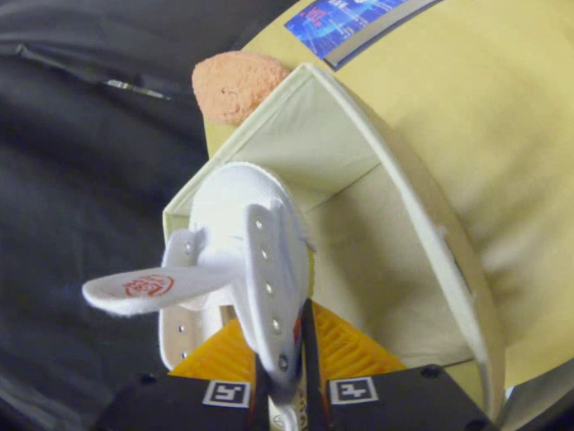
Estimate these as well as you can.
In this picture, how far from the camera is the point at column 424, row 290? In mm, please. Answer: 216 millimeters.
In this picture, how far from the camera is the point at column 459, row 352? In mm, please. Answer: 175 millimeters.
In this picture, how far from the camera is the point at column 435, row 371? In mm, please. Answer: 65 millimeters.
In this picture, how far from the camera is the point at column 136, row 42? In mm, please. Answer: 457 millimeters.
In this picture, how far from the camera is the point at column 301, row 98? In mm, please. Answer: 150 millimeters.
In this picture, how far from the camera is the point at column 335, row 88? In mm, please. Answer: 124 millimeters.
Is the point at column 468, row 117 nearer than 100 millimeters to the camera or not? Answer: No.
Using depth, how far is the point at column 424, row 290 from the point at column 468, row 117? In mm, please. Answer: 198 millimeters.
